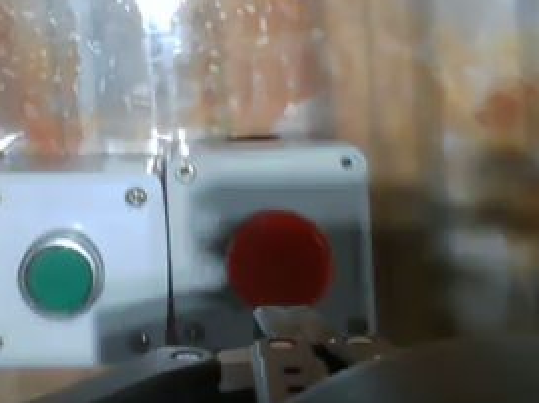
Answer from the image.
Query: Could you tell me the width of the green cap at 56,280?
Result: 2.5 cm
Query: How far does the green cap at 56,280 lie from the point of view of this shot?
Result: 31.2 cm
